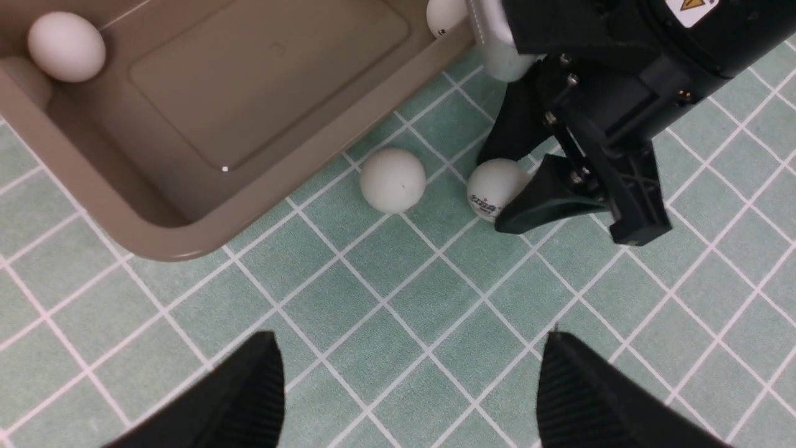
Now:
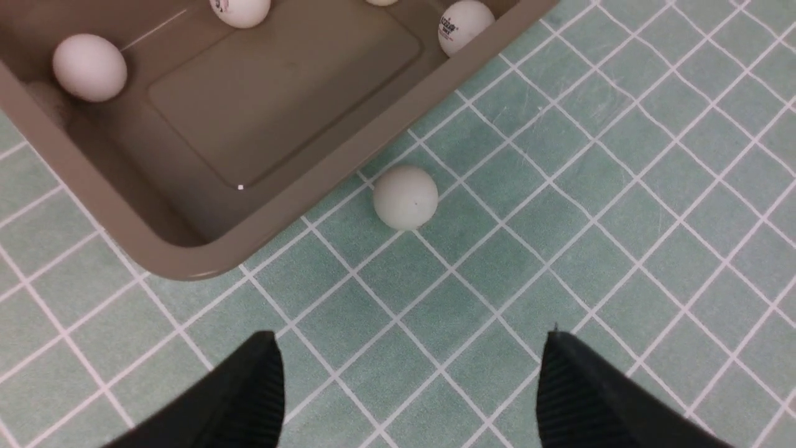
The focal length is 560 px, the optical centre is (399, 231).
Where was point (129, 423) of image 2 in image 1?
[114, 406]
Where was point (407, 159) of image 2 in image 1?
[394, 142]
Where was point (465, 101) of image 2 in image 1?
[453, 84]
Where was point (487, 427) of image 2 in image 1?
[474, 408]
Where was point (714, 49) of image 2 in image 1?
hidden
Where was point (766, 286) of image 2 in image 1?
[751, 270]
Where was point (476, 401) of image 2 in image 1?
[463, 383]
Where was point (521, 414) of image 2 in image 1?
[508, 396]
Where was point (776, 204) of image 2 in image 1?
[762, 189]
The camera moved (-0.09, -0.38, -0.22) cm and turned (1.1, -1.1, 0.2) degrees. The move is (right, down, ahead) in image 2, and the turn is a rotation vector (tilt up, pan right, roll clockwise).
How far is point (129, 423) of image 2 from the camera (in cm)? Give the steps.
In image 1: (114, 406)
Lens distortion: small
Corrected for the turn = (114, 406) rotated by (-1.1, 1.1, -0.2) degrees = (126, 417)
Shift in y = 417 - 423 = -6 px, too small to triangulate
Depth ~ 29.8 cm
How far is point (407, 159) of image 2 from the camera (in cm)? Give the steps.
In image 1: (394, 142)
Lens distortion: small
Corrected for the turn = (394, 142) rotated by (-1.1, 1.1, -0.2) degrees = (404, 153)
Shift in y = 153 - 159 = -6 px, too small to triangulate
Depth ~ 37.5 cm
